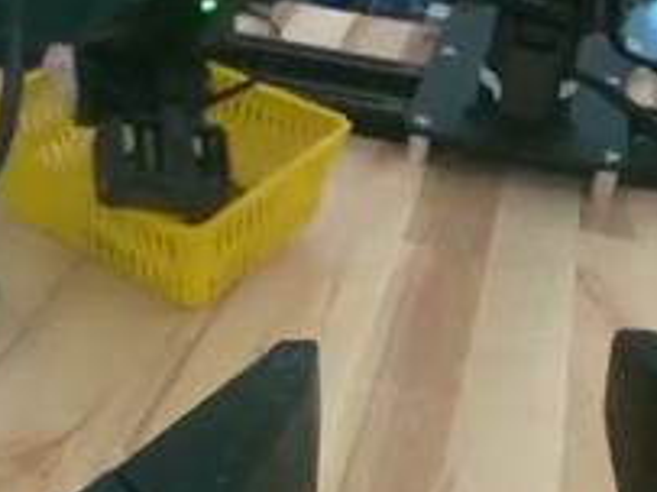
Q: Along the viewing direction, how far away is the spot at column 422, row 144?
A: Depth: 60.2 cm.
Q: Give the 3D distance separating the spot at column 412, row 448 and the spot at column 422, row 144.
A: About 23.6 cm, straight-line.
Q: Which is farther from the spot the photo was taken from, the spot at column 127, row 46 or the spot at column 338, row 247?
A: The spot at column 338, row 247 lies farther out.
